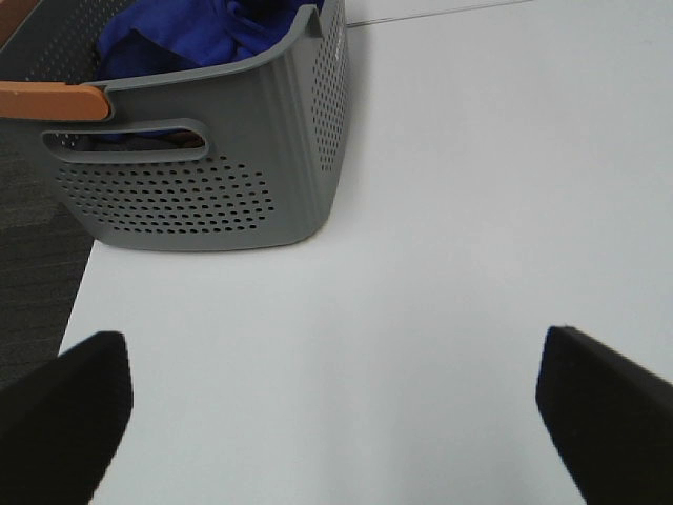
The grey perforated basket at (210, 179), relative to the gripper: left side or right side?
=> left
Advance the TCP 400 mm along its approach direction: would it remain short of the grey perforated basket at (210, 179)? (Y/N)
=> N
